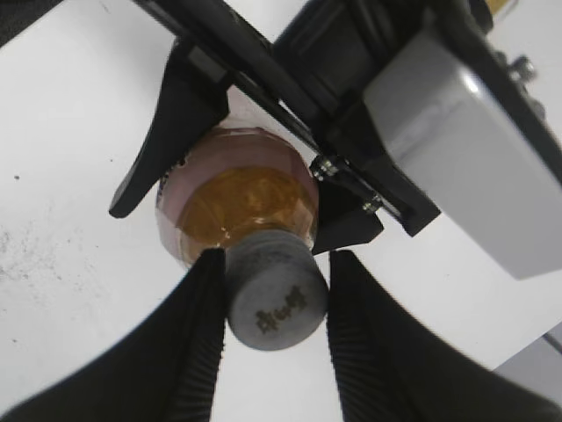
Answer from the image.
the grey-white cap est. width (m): 0.025
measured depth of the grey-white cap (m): 0.106
